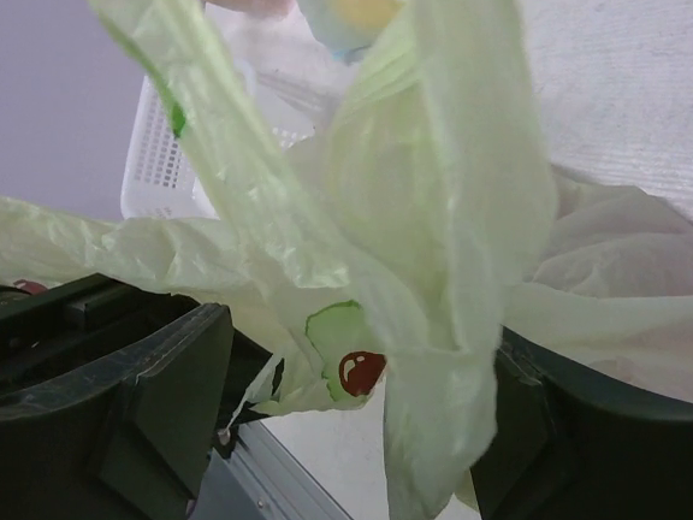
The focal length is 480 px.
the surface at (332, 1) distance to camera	40.0 cm
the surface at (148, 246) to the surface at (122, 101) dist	67.5 cm
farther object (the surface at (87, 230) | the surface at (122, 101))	the surface at (122, 101)
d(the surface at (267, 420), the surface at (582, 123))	44.4 cm
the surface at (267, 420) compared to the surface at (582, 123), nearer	the surface at (582, 123)
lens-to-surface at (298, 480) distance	49.7 cm
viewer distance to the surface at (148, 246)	21.1 cm
